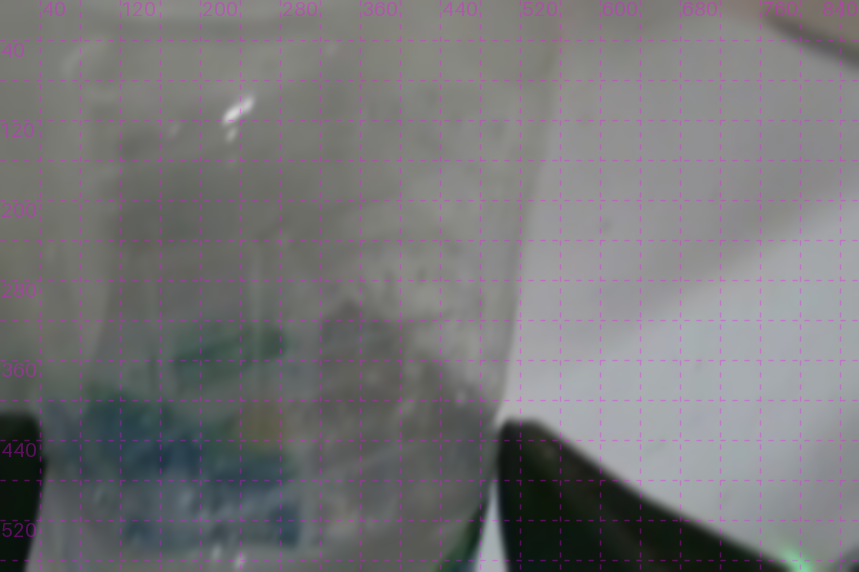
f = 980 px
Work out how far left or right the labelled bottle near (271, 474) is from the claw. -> Right 0.2 cm
